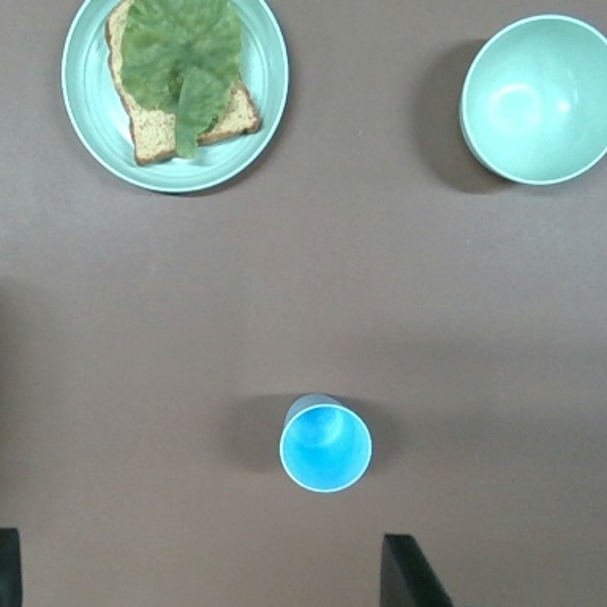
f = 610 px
1. Tell me which way, left or right, the TCP should go for the blue cup at <324, 438>.
right
2. The blue cup at <324, 438> — how far ahead of the fingertips along the approach axis, in millimeters?
426
